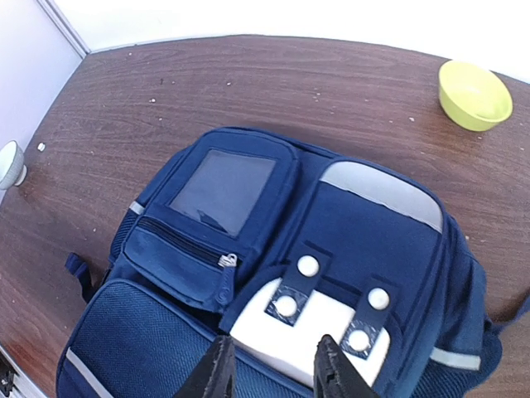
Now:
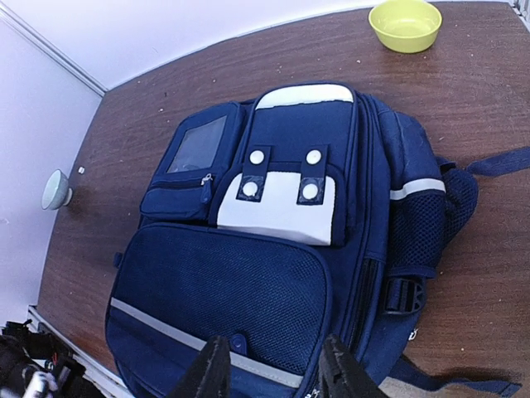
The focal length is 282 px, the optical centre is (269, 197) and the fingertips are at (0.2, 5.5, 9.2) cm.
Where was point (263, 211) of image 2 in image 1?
[294, 341]
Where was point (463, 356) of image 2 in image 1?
out of view
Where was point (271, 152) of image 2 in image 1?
[327, 266]
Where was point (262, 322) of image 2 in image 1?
out of view
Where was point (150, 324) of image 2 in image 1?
out of view
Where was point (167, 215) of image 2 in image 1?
[161, 285]
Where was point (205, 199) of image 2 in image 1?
[223, 299]
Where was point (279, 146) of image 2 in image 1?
[339, 257]
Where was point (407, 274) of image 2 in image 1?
out of view
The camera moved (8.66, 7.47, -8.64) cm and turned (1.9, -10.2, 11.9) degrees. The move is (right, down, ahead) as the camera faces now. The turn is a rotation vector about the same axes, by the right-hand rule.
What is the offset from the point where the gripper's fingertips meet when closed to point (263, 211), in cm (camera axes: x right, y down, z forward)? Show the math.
Same point in image 1: (294, 341)
Lens distortion: large, but it has little effect on this depth
With the camera's turn undone = (294, 341) rotated by (-1.9, 10.2, -11.9) degrees = (379, 345)
Shift in y = 345 − 211 = 134 px
Pixels from centre = 345 − 197 = 148 px
Depth = (focal length × move down − pixels from centre × move ahead) / shift = (282 × 7.47 − 148 × (-8.64)) / 134 = (2106.54 − (-1278.72)) / 134 = 3385.26 / 134 = 25.3 cm
Right of the camera = (x − centre x) × depth / focal length = (263 − 269) × 25.3 / 282 = -0.5 cm
Down from the camera = (y − centre y) × depth / focal length = (211 − 197) × 25.3 / 282 = 1.3 cm
Offset = (right, down, depth) − fingertips = (-0.5, 1.3, 25.3) − (0.2, 5.5, 9.2) = (-0.7, -4.2, 16.1) cm
Between the fingers? no
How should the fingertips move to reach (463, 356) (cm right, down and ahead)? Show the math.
Same point in image 1: out of view, so can't triangulate
Estimated depth ≈ 20.3 cm
Right of the camera ≈ 19.5 cm
Down from the camera ≈ 15.9 cm
Offset = (right, down, depth) − fingertips = (19.5, 15.9, 20.3) − (0.2, 5.5, 9.2) = (19.3, 10.4, 11.1) cm
Between the fingers? no
